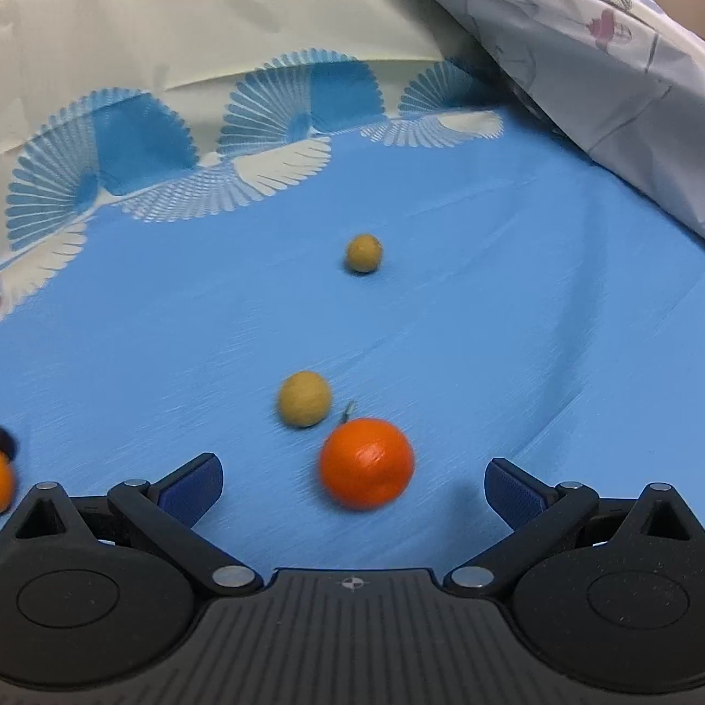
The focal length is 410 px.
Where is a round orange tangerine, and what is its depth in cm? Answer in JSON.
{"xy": [365, 461], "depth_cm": 14.3}
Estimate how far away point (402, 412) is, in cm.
19.5
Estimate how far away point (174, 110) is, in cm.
39.3
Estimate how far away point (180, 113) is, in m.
0.398
